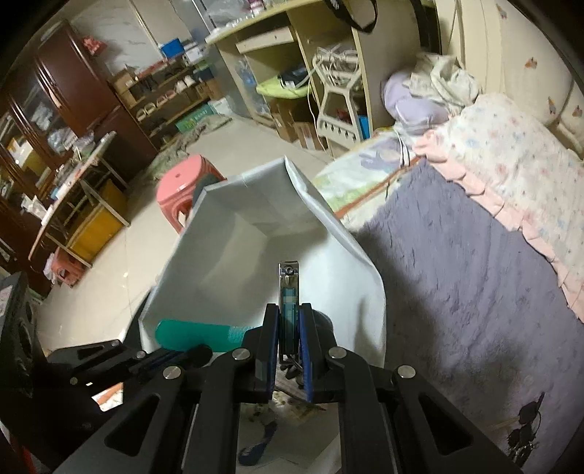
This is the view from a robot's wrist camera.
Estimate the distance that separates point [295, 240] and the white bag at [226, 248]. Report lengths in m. 0.110 meters.
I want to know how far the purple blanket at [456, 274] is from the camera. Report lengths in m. 0.250 meters.
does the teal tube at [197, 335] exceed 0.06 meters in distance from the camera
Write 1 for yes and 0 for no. 1
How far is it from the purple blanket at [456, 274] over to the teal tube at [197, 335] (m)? 0.320 meters.
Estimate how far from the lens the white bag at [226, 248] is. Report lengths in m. 0.291 meters.
